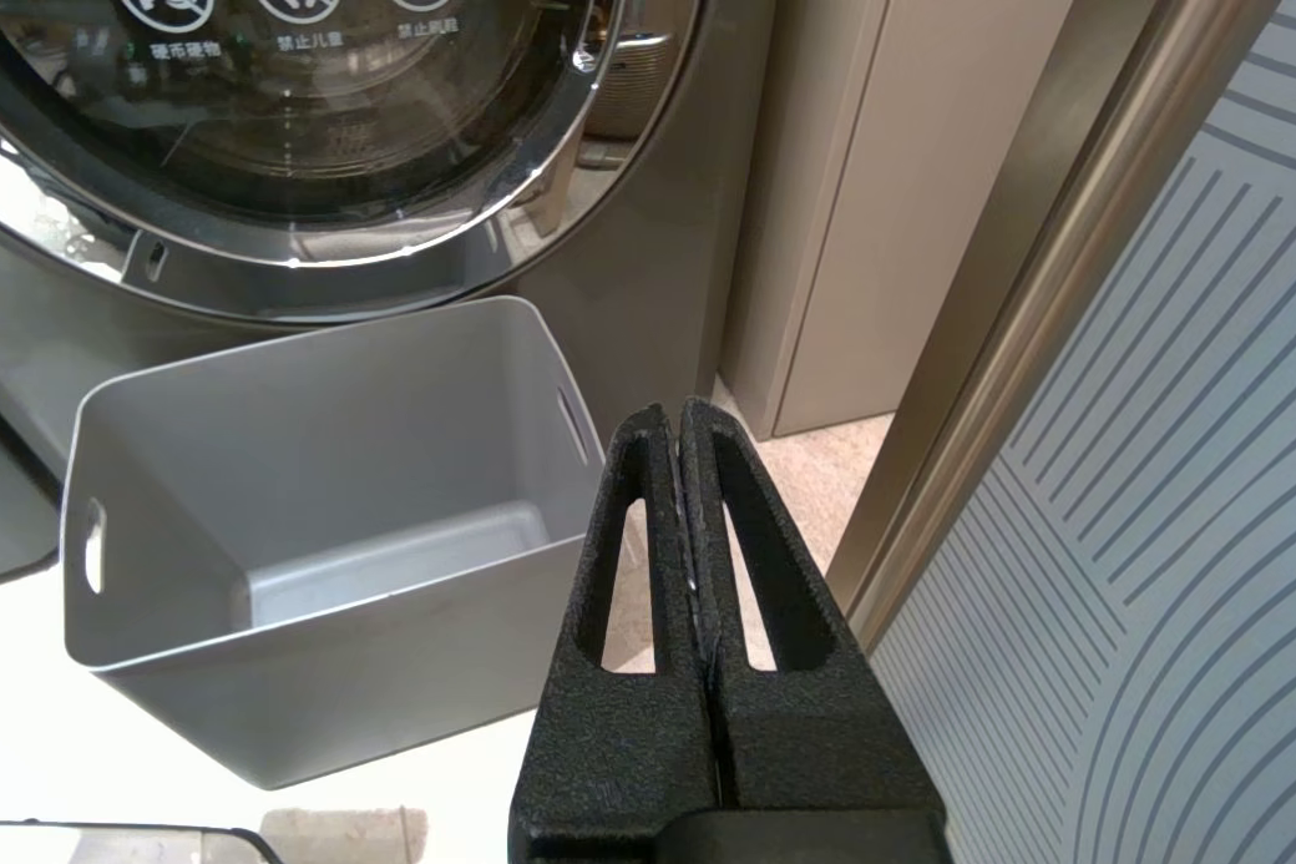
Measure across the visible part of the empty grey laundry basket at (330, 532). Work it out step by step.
Physical size ≈ 36.6 cm
Edges: (285, 338), (383, 755)
Size in pixels = √((383 - 285)² + (755 - 338)²) = 428 px
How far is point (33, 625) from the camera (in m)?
0.804
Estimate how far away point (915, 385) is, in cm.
43.6
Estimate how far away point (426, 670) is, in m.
0.607
